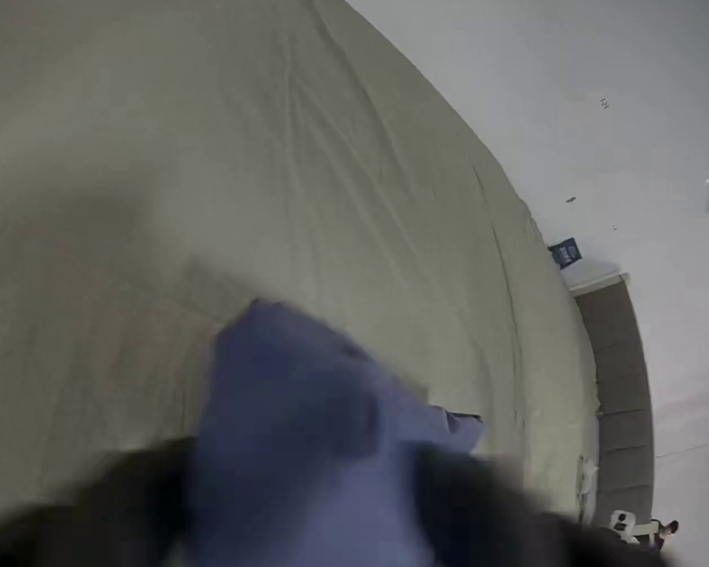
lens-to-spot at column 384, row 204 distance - 305 millimetres.
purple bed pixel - No purple bed visible.
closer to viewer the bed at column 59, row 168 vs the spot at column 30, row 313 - The spot at column 30, row 313.
